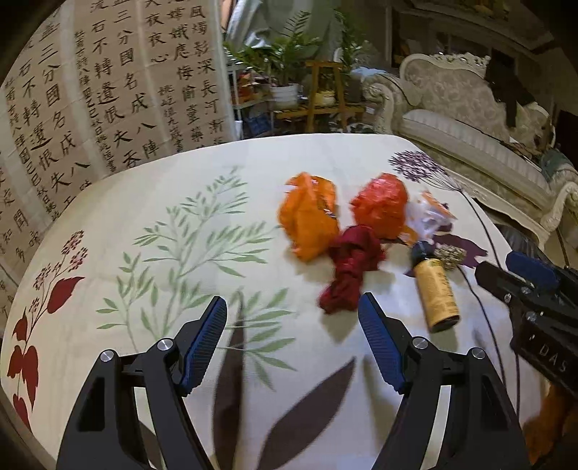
How is the dark red cloth knot positioned relative to the camera? Give its x, y, z in inches, where the axes are x right, y down, z forward. -> (1.5, 0.8, 5.6)
